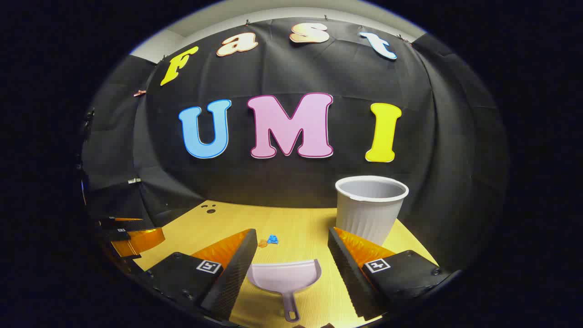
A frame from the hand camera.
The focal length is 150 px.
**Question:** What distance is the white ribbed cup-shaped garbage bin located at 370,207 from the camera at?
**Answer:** roughly 30.0 centimetres

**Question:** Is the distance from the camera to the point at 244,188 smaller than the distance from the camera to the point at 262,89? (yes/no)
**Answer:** no

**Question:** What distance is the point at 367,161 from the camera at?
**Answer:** roughly 60.8 centimetres

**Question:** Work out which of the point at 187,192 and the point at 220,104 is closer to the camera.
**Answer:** the point at 220,104

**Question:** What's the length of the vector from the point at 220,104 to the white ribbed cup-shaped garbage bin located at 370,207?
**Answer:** roughly 73.0 centimetres

